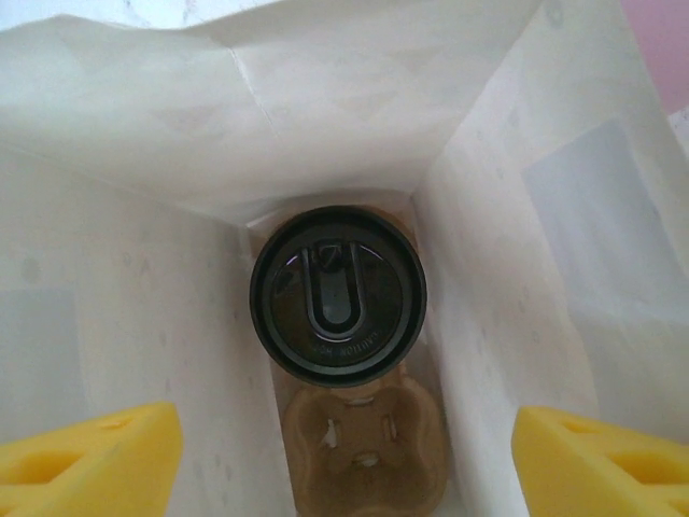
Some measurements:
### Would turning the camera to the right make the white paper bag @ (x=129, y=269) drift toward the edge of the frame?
yes

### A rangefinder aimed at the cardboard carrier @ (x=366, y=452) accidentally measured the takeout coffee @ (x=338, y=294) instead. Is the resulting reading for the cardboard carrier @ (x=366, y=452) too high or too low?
too low

